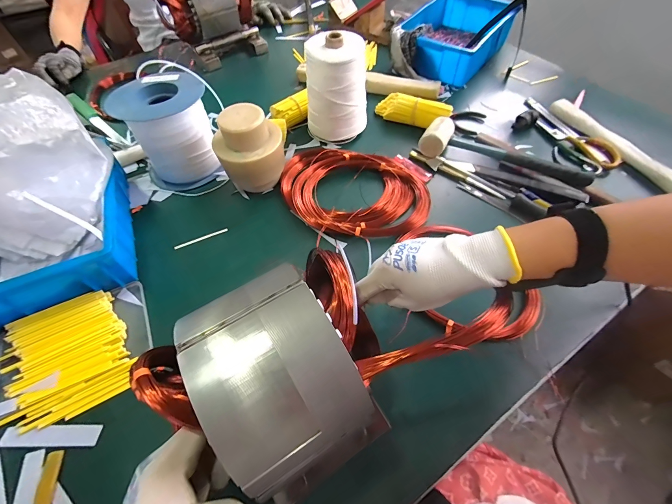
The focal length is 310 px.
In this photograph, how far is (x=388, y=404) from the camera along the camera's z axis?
36.3 centimetres

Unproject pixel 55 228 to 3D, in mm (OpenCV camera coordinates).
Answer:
(-383, -32, 427)

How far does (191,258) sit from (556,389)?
1246 mm

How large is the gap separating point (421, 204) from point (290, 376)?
39.6cm

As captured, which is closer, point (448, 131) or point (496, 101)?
point (448, 131)

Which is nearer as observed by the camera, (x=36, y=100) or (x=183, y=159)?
(x=36, y=100)

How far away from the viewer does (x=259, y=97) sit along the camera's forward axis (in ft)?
2.44

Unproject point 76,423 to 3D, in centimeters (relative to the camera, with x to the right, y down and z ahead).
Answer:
(-30.2, 19.9, 36.3)

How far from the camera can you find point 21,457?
0.35 meters

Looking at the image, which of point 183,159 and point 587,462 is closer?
point 183,159

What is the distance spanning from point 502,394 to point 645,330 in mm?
1008

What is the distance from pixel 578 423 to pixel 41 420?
4.529 feet

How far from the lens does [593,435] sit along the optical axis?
1.01 metres

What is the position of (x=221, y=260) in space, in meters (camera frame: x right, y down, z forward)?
(-0.179, 0.014, 0.487)

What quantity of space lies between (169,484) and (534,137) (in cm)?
77.2

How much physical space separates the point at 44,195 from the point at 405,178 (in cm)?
52.0

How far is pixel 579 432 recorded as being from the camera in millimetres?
1023

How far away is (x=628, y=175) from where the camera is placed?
1.882ft

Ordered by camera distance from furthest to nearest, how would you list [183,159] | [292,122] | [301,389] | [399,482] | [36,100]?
1. [292,122]
2. [183,159]
3. [36,100]
4. [399,482]
5. [301,389]

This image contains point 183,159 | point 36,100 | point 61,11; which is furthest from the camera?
point 61,11

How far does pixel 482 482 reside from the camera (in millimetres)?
407

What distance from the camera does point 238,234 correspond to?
0.51 metres

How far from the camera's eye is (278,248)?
1.581 feet
